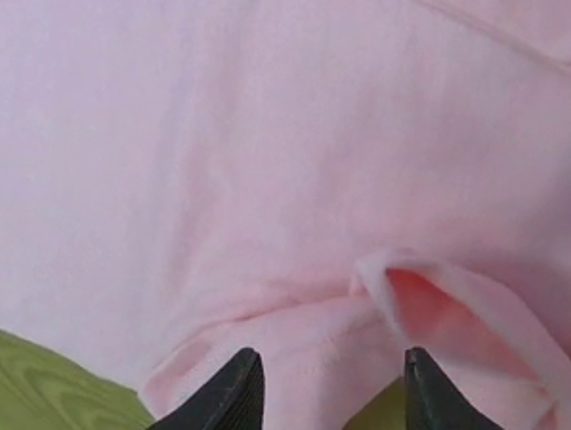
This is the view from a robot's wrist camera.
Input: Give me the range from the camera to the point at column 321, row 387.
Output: about 19.5 cm
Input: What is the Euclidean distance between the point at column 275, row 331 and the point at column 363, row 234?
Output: about 4.0 cm
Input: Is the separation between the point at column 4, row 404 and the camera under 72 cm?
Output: yes
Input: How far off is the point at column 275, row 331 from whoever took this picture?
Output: about 21.3 cm
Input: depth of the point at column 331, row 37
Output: about 21.7 cm
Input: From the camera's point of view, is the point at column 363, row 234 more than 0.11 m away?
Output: yes
